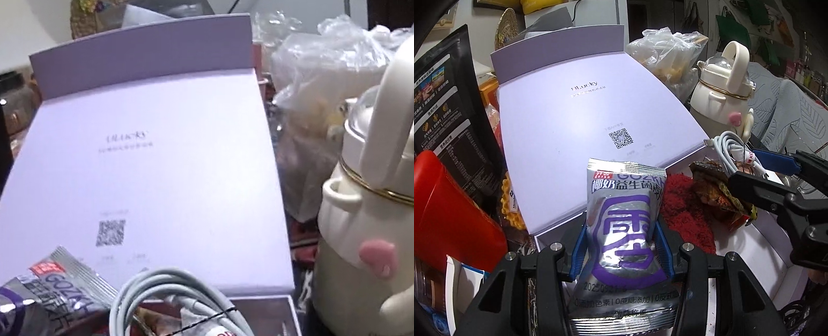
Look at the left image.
Query: What depth does the camera see the cream kettle-shaped bottle seen at (x=401, y=230) at?
A. 140 mm
B. 238 mm
C. 405 mm
Result: A
Query: If I'm looking through this camera, how far away is the point at (x=380, y=264)?
A. 143 mm
B. 78 mm
Result: A
Query: I need the actual distance from the cream kettle-shaped bottle seen at (x=401, y=230) to the point at (x=271, y=335), not the on-screen one.
A. 102 mm
B. 48 mm
C. 23 mm
D. 216 mm
Result: A
Query: Say which is more distant from the camera: the point at (x=245, y=126) or the point at (x=271, y=335).
A. the point at (x=271, y=335)
B. the point at (x=245, y=126)
Result: B
Query: Find the depth of the point at (x=73, y=101).
A. 614 mm
B. 311 mm
C. 158 mm
Result: B
Query: Looking from the camera, how much further away is the point at (x=73, y=277) than the point at (x=156, y=315)?
A. 20 mm
B. 44 mm
Result: B
Query: Tell me the distance from the viewpoint to the point at (x=375, y=122).
A. 278 mm
B. 133 mm
C. 63 mm
D. 30 mm
Result: B
